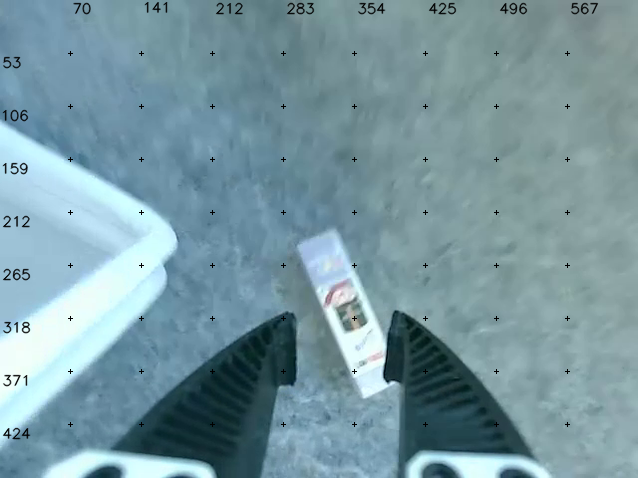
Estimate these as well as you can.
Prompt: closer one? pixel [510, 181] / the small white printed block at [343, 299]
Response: the small white printed block at [343, 299]

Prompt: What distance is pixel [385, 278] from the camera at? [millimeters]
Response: 180 millimetres

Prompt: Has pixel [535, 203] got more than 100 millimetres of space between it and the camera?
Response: yes

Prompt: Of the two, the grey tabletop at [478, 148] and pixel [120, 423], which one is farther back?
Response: the grey tabletop at [478, 148]

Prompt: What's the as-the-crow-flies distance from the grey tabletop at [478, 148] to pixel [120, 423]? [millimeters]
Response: 176 millimetres

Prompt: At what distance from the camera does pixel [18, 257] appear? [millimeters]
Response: 159 millimetres

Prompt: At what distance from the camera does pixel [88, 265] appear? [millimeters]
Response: 162 millimetres

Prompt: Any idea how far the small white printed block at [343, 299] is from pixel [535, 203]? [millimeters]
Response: 99 millimetres

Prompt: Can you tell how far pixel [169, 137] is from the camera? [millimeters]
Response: 174 millimetres

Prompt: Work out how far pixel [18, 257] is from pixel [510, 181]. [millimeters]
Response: 195 millimetres

